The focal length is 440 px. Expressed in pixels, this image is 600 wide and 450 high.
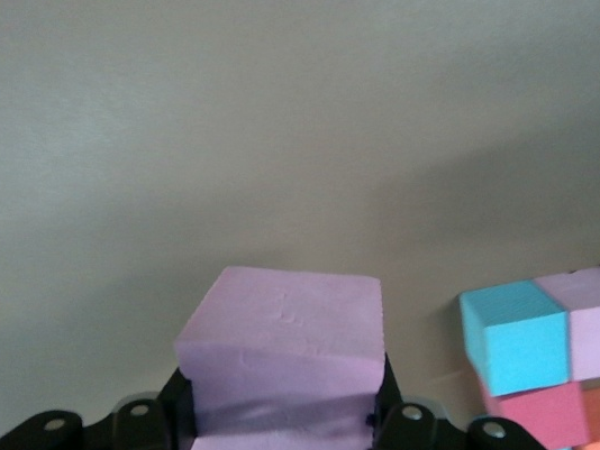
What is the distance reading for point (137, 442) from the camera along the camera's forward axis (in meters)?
0.100

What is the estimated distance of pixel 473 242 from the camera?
35.0 centimetres

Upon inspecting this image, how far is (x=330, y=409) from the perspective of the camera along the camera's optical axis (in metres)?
0.125

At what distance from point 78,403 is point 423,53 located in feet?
1.405

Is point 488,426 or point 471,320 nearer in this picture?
point 488,426

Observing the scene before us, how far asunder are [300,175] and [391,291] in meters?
0.124

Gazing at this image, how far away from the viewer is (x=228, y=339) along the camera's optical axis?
0.126 m

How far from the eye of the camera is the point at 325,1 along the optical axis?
0.303 meters

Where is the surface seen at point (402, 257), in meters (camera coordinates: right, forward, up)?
(0.085, 0.357, -0.027)

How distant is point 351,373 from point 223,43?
26.8 cm

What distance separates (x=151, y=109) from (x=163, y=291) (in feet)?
0.493

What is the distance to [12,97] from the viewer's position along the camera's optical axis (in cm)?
33.2

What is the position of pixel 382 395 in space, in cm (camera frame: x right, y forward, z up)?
(2.4, 12.5, -4.9)

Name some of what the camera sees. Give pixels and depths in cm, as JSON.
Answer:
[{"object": "pink cube", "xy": [290, 317], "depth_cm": 13.9}]

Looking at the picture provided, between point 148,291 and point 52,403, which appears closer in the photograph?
point 148,291

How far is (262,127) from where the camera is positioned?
33.1 cm

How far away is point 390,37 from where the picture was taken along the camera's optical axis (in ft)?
1.010

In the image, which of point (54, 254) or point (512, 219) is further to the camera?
point (54, 254)
